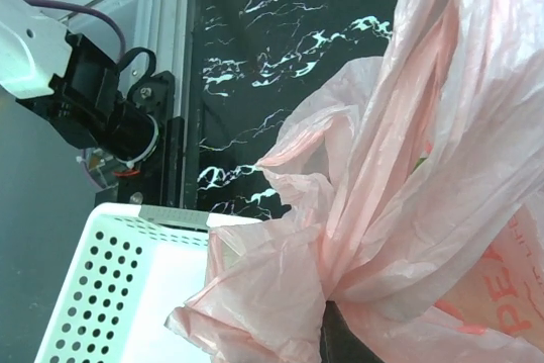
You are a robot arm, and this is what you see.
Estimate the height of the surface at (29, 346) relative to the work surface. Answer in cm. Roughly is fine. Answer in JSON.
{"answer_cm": 0}
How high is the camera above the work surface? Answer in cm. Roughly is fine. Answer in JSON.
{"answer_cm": 34}
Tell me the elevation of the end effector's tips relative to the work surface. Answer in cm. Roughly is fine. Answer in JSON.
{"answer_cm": 21}
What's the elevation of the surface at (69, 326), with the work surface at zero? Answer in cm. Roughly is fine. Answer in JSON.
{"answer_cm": 7}
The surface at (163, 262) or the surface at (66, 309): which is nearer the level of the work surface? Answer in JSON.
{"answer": "surface at (163, 262)"}
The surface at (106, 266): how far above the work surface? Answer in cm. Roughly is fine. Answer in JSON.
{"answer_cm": 5}
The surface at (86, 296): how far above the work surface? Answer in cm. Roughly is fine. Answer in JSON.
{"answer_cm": 6}
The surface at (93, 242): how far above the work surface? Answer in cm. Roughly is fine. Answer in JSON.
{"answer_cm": 7}
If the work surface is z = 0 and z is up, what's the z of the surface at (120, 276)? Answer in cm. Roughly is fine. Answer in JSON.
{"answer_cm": 3}
